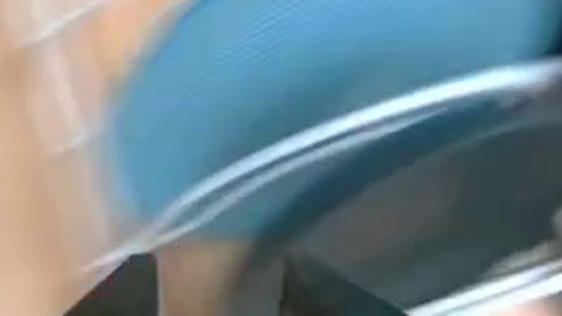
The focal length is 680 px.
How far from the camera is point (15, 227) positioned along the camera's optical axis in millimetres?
365

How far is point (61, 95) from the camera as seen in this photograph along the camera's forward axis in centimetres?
39.4

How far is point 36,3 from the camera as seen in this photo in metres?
0.407

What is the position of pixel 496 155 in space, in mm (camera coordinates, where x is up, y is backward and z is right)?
(1, -259, 76)

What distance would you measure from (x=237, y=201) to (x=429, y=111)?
7.7 centimetres

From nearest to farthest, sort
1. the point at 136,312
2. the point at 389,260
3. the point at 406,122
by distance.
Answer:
the point at 136,312 → the point at 406,122 → the point at 389,260

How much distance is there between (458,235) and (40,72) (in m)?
0.253

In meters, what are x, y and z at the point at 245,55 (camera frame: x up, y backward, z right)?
(0.039, -0.260, -0.014)

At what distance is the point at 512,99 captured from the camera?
0.845 ft

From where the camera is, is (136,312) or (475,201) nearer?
(136,312)

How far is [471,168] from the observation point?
0.260 m

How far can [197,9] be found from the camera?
0.243m

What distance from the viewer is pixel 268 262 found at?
0.893ft

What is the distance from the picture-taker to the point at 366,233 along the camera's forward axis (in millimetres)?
266

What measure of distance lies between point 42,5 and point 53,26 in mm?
16

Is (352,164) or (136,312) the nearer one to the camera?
(136,312)

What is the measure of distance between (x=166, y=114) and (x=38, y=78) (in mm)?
162

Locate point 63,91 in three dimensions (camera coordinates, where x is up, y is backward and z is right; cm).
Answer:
(4.0, -39.5, -13.0)

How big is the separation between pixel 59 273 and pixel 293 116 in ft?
0.557

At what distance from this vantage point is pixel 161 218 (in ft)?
0.959

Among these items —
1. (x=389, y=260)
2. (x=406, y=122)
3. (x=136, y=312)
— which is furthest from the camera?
(x=389, y=260)

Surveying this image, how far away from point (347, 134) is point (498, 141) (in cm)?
5.2
